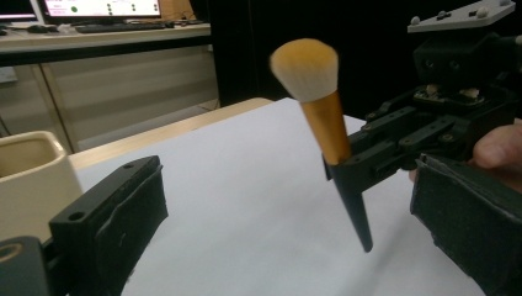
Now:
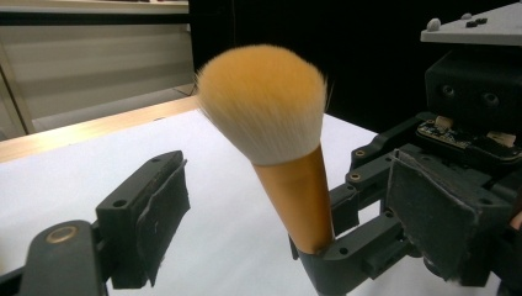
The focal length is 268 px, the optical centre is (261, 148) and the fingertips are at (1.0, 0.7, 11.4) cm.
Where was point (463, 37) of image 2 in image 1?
[435, 26]
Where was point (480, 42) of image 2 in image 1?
[446, 28]
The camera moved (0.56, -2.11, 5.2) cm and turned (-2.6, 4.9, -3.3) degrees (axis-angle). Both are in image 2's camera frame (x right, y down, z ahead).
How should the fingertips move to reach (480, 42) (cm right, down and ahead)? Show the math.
Same point in image 1: (446, 28)
Lens distortion: small
With the camera's turn undone = (446, 28) rotated by (2.6, -4.9, 3.3) degrees = (424, 30)
Parallax in x = 424 - 480 = -56 px
Pixels from centre = 424 - 261 = 163 px
Depth = (focal length * move right - pixels from centre * move ahead) / parallax = (268 * 0.56 - 163 * 5.2) / (-56) = (150.08 - 847.6) / (-56) = -697.52 / (-56) = 12.5 cm
Right of the camera = (x - centre x) * depth / focal length = (480 - 261) * 12.5 / 268 = 10.2 cm
Down from the camera = (y - centre y) * depth / focal length = (42 - 148) * 12.5 / 268 = -4.9 cm
Offset = (right, down, depth) - fingertips = (10.2, -4.9, 12.5) - (1.0, 0.7, 11.4) = (9.2, -5.6, 1.1) cm
Between the fingers? no
